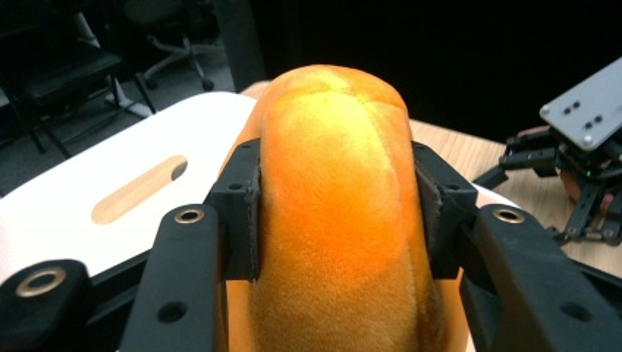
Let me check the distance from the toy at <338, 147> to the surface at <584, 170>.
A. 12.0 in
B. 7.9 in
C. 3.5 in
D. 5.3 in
A.
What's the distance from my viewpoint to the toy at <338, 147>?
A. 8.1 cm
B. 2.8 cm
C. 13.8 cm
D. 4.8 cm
A.
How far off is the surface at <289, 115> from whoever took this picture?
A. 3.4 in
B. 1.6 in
A.
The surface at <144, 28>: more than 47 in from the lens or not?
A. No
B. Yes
B.
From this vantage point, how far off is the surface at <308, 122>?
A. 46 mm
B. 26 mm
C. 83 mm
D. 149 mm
C.
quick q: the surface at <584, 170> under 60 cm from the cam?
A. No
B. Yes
B.
